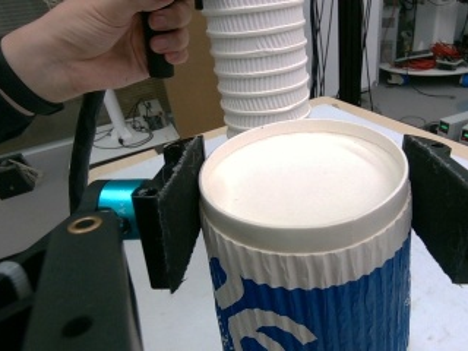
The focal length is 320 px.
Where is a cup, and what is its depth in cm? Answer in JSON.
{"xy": [306, 195], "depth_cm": 8.7}
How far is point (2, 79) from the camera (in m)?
0.25
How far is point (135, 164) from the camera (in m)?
0.58
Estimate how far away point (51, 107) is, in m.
0.27
